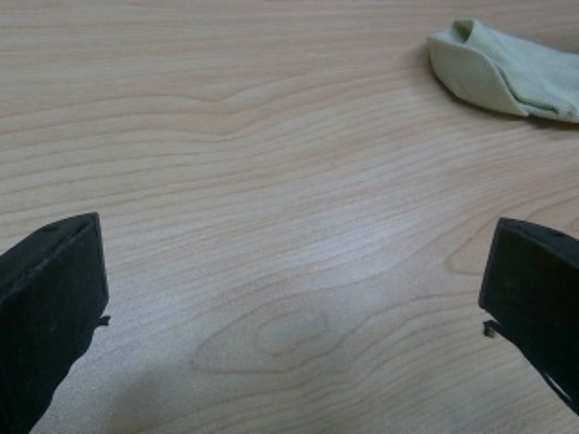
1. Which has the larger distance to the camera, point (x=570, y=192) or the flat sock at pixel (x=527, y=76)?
the flat sock at pixel (x=527, y=76)
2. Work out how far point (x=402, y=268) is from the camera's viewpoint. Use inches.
About 5.8 inches.
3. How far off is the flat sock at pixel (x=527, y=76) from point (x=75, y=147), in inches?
About 9.8 inches apart.
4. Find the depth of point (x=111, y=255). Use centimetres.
12.8 centimetres or so.
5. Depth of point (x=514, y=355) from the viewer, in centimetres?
Close to 13.2 centimetres.
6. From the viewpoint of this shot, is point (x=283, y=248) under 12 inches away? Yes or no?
Yes.
